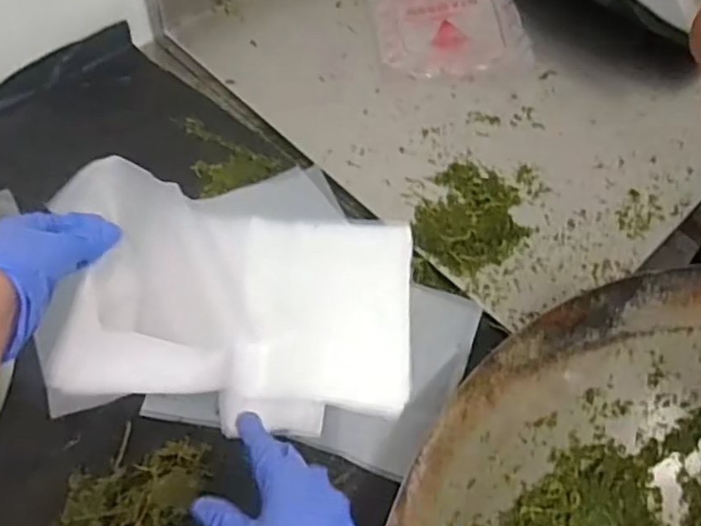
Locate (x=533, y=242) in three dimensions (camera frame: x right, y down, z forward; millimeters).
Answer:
(209, -23, 746)

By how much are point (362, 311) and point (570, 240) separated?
0.261 metres

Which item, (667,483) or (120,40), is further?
(120,40)

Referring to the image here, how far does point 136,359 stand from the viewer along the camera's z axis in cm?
64.3

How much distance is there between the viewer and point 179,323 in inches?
22.21

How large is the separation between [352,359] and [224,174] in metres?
0.288

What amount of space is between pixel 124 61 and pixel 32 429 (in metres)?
0.519

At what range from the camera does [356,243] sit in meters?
0.738

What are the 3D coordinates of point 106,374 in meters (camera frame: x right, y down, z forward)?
(-0.231, 0.105, 0.634)

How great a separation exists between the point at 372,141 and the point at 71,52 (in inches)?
16.63

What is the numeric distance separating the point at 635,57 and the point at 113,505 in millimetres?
899

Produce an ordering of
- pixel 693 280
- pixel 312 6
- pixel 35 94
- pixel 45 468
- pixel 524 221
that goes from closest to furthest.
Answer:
pixel 45 468, pixel 693 280, pixel 524 221, pixel 35 94, pixel 312 6

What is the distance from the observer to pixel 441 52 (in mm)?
906

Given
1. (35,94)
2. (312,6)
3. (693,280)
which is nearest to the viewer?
(693,280)

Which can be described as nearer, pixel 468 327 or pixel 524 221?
pixel 468 327

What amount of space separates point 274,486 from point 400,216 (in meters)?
0.390

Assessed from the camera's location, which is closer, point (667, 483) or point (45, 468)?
point (45, 468)

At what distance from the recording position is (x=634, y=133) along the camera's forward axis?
0.861 m

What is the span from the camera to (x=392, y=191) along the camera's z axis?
30.61 inches

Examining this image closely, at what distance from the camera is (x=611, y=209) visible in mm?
781

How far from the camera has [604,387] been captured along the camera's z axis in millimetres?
708

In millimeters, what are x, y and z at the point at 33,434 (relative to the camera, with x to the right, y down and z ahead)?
(-280, 151, 597)

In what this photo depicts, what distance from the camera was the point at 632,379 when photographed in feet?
2.350
